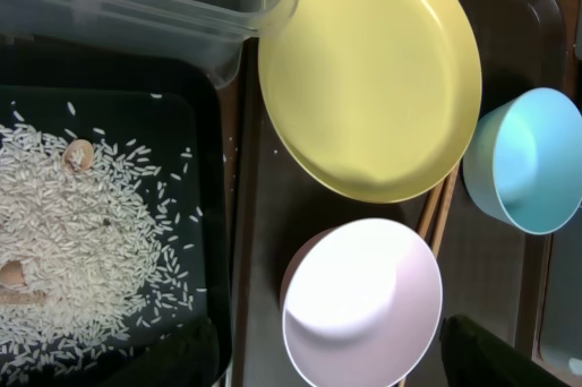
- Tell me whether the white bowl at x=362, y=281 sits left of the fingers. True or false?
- false
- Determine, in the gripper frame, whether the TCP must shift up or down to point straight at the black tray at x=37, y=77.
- To aim directly at the black tray at x=37, y=77, the end effector must shift, in its own frame, up.
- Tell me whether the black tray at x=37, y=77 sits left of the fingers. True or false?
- true
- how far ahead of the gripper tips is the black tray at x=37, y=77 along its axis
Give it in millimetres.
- The black tray at x=37, y=77: 132 millimetres.
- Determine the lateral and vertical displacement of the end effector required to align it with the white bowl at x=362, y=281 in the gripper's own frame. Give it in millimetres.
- Move the gripper 28 millimetres to the right and 106 millimetres down.
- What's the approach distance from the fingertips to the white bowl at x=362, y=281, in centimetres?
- Approximately 15.9 centimetres.
